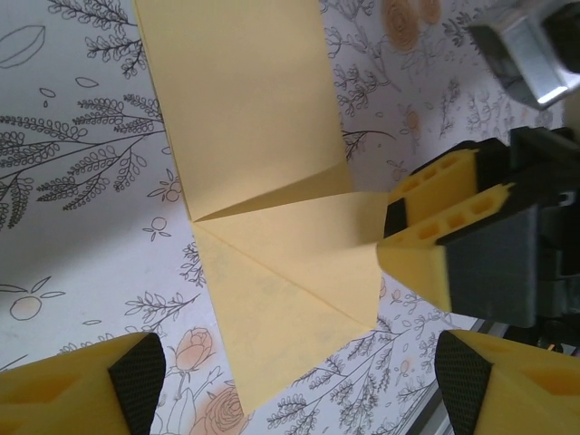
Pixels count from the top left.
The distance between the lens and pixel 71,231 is 0.126 meters.
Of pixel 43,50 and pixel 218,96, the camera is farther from pixel 218,96.
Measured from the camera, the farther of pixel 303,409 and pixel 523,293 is pixel 303,409.
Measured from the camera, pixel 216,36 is 0.156 meters away.
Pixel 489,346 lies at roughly 0.078 meters from the camera.
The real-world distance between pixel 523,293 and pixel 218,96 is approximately 0.154 meters.
